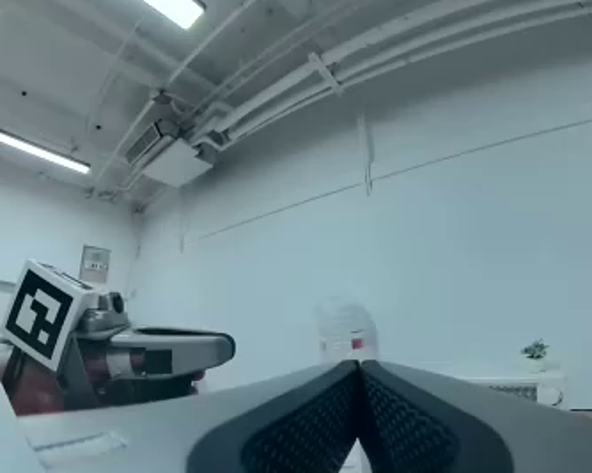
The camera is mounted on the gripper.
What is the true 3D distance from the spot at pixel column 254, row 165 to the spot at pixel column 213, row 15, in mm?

Around 1384 mm.

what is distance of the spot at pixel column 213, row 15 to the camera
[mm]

It's about 1710 mm away.

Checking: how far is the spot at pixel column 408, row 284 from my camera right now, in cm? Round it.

Somewhere near 142 cm.

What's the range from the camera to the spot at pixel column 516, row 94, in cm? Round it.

The camera is 116 cm from the spot at pixel column 516, row 94.

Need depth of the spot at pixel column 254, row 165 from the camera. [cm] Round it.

Approximately 270 cm.

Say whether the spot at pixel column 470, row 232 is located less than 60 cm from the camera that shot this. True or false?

false

